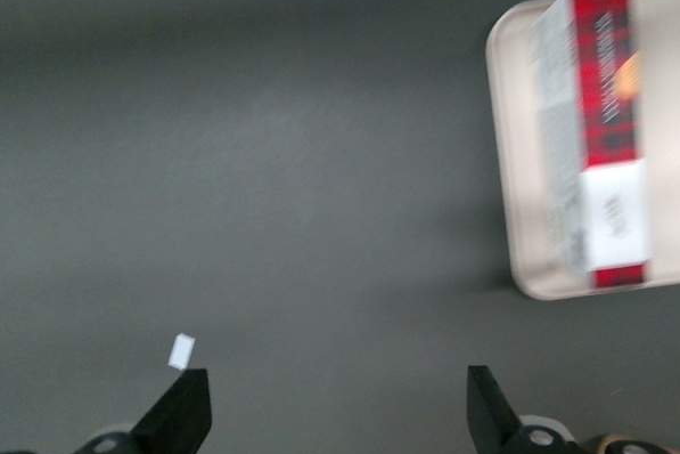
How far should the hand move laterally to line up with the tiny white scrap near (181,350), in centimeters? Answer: Approximately 18.6 centimeters to the left.
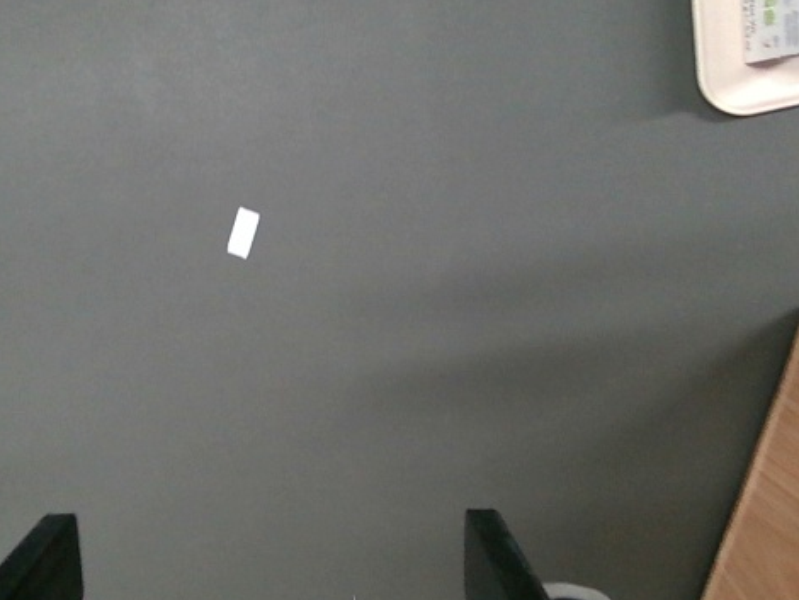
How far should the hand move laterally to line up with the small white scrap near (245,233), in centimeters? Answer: Approximately 4.2 centimeters to the left.
